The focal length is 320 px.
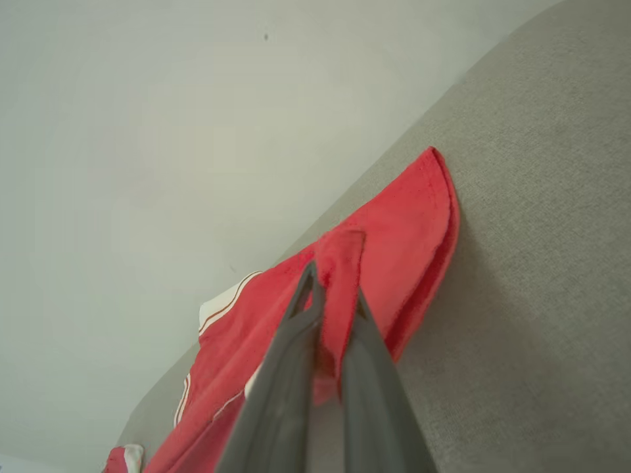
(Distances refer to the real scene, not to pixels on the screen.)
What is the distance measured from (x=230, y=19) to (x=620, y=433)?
55.7 cm

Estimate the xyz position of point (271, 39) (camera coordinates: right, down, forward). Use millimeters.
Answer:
(-59, -272, 470)

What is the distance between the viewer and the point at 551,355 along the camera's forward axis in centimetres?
12.9

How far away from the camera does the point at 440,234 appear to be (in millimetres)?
220

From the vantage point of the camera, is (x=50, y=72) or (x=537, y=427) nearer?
(x=537, y=427)

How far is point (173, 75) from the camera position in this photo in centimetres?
49.7

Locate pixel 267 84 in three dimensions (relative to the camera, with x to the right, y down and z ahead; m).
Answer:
(-0.070, -0.223, 0.498)

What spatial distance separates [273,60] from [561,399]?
50.9 centimetres

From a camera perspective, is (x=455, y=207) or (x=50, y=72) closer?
(x=455, y=207)

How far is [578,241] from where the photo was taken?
15.1cm

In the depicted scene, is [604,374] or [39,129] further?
[39,129]

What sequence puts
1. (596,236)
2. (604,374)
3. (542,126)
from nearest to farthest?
(604,374)
(596,236)
(542,126)

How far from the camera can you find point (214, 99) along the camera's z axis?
511 mm

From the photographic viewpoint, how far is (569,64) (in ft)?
0.742

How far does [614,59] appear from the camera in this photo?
0.194m

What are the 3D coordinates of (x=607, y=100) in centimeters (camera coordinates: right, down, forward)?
(17.3, -8.2, 18.0)

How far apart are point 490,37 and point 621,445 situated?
0.520 meters

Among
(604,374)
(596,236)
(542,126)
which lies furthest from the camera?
(542,126)

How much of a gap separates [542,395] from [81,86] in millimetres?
646

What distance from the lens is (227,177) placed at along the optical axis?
0.573 meters

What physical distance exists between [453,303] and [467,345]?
29 mm

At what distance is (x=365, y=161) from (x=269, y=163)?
0.161 metres

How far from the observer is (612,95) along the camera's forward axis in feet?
0.587
